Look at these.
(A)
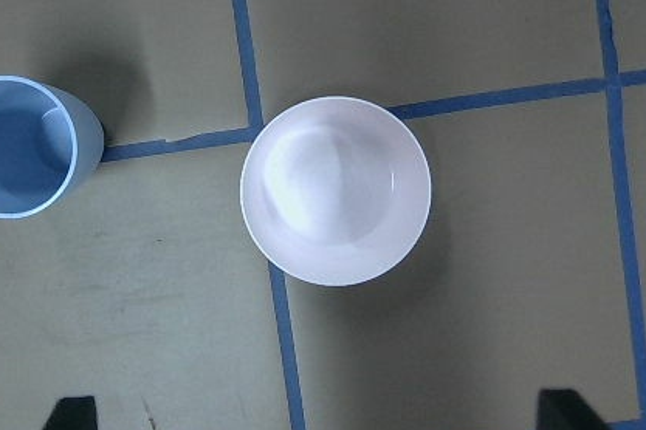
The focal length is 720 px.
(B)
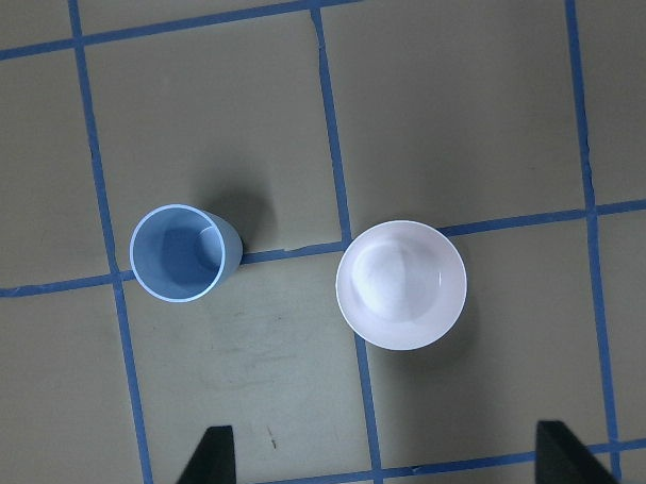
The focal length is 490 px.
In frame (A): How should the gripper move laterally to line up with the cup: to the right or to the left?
Left.
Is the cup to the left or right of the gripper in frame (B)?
Left.
